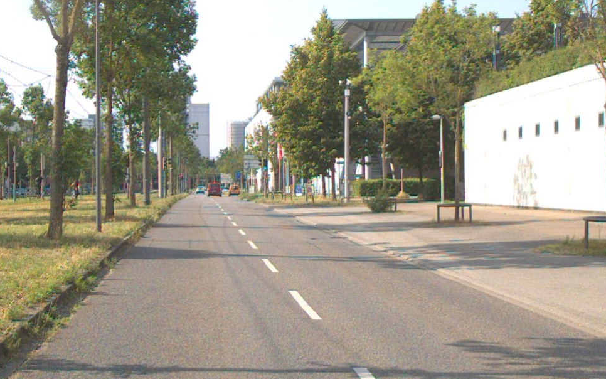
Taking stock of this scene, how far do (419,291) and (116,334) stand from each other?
6060mm

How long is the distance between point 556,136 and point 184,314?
1381 inches

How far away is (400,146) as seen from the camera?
68067 mm

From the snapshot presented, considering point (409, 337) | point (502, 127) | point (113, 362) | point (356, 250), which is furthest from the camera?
point (502, 127)

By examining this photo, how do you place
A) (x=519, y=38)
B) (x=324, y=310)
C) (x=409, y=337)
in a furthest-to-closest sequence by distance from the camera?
(x=519, y=38) > (x=324, y=310) > (x=409, y=337)

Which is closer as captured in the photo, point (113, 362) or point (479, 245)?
point (113, 362)

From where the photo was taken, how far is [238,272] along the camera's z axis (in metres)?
17.1

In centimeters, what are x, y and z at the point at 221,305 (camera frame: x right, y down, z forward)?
(-100, 135, 1240)

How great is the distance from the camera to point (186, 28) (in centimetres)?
3434

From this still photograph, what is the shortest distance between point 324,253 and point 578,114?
22521 mm

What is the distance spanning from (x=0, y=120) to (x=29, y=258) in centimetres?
5820

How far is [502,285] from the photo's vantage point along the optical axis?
15.6 m

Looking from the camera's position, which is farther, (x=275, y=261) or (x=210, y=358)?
(x=275, y=261)

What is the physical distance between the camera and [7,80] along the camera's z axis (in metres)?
72.4

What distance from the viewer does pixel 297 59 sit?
65.4 m

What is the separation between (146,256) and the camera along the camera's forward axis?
20.3 meters

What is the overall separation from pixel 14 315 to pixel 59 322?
698 mm

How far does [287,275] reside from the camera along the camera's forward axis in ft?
54.6

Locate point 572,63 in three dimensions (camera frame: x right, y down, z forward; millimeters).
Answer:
(11102, -4952, 42971)

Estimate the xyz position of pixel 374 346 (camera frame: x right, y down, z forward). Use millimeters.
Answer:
(669, 1406, 9647)

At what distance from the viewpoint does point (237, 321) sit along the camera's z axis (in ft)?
36.1

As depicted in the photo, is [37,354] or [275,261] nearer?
[37,354]

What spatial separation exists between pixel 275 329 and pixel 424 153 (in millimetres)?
58415
